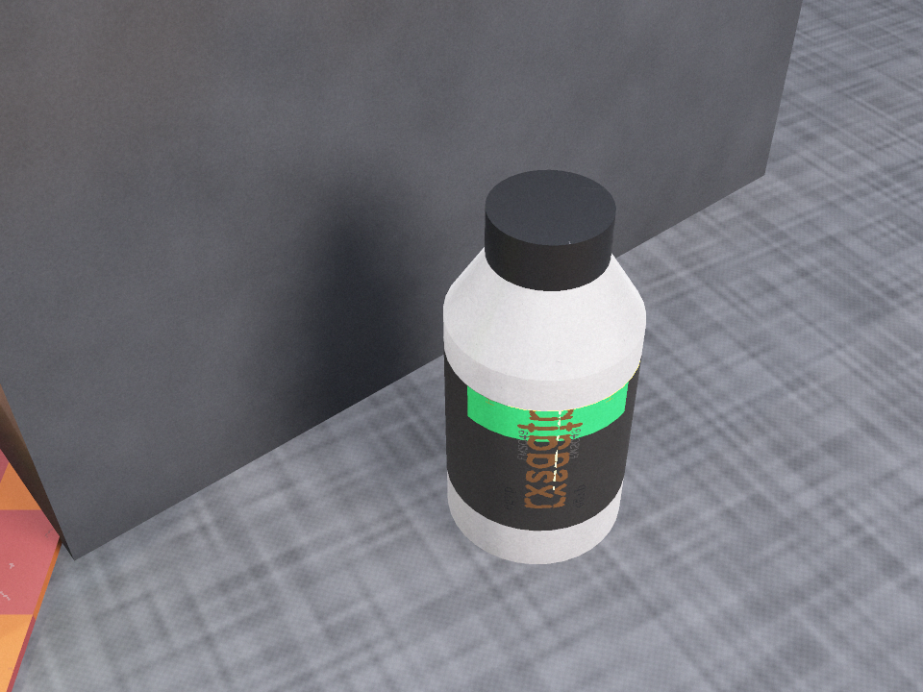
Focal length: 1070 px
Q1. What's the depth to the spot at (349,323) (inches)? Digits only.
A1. 12.6

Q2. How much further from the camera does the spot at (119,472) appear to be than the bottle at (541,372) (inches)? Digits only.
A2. 1.7

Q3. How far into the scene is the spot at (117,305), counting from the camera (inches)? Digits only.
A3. 10.3

